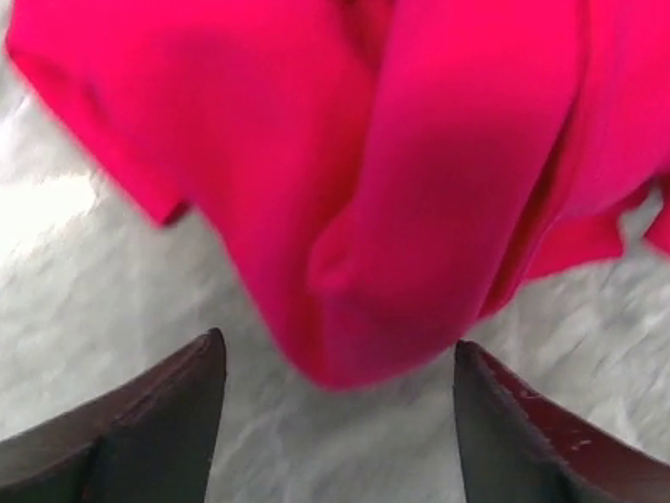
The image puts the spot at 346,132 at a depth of 142mm.
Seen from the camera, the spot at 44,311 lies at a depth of 179mm.
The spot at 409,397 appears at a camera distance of 203mm.
